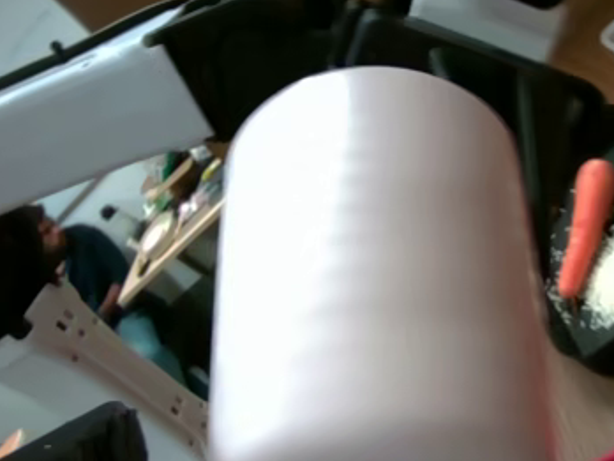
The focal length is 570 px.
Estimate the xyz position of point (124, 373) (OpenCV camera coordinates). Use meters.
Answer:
(-0.124, 0.099, 0.421)

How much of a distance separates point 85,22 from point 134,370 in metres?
0.611

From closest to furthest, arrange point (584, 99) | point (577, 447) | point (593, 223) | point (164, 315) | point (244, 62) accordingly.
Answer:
point (584, 99) → point (244, 62) → point (577, 447) → point (593, 223) → point (164, 315)

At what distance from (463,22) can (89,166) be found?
0.204 m

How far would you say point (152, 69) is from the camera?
0.884ft

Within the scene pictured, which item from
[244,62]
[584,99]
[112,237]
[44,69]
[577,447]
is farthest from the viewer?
[112,237]

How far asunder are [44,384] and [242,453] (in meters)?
0.355

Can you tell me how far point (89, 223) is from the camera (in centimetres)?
245.7

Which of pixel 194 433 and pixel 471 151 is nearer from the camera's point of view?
pixel 471 151

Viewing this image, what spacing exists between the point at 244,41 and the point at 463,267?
0.191 metres

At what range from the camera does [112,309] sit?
2471 millimetres

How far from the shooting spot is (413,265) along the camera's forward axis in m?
0.093

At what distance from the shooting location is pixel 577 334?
18.43 inches

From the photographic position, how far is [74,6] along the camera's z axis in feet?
2.796

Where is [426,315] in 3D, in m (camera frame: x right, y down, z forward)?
(0.019, 0.013, 0.088)

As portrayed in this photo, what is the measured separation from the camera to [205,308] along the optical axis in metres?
2.797

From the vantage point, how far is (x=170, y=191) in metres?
2.254

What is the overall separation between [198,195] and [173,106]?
189.8 cm

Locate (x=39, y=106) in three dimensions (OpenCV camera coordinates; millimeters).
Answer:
(-122, -58, 287)

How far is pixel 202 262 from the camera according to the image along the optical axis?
2655 millimetres

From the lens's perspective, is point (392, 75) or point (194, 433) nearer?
point (392, 75)

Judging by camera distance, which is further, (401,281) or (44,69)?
(44,69)

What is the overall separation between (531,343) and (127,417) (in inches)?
2.70
